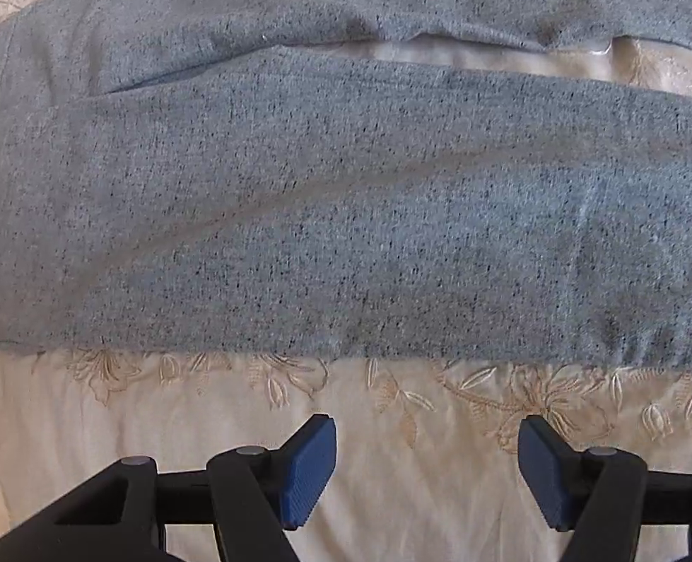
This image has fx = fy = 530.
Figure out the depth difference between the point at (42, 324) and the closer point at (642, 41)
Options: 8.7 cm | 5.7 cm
5.7 cm
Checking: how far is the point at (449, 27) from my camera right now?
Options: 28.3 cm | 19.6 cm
28.3 cm
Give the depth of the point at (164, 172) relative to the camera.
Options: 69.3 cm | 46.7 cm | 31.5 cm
31.5 cm
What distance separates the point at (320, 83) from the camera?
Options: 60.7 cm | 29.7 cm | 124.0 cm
29.7 cm
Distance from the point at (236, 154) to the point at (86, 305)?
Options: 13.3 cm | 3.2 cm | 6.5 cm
13.3 cm
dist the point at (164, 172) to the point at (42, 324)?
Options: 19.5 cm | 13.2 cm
13.2 cm
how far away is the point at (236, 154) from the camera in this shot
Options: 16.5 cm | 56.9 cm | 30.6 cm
30.6 cm
